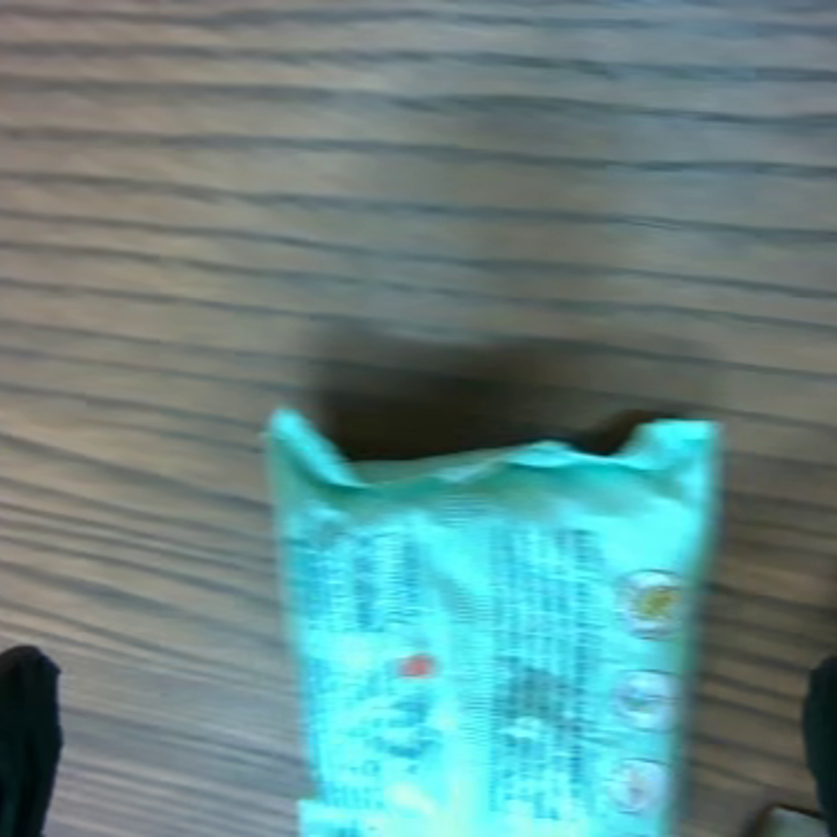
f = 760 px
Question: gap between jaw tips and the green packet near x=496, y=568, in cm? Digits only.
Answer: 4.0

